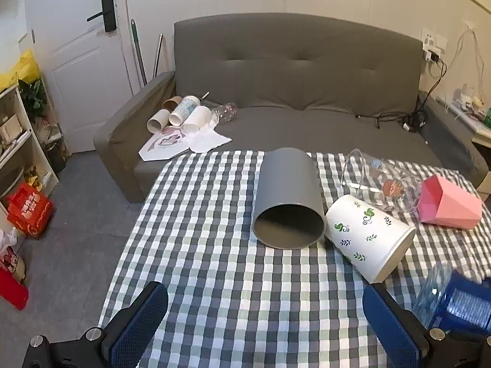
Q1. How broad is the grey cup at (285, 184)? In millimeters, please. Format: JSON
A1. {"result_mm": 64}

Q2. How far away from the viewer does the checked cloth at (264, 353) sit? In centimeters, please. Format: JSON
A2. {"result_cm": 18.0}

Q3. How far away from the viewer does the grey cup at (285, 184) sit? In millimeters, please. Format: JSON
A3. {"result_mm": 222}

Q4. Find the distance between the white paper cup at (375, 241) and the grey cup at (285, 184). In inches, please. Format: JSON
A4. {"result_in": 3.9}

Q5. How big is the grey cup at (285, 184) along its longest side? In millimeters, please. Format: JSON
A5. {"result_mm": 114}

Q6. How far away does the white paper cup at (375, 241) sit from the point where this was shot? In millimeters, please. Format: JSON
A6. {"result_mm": 190}

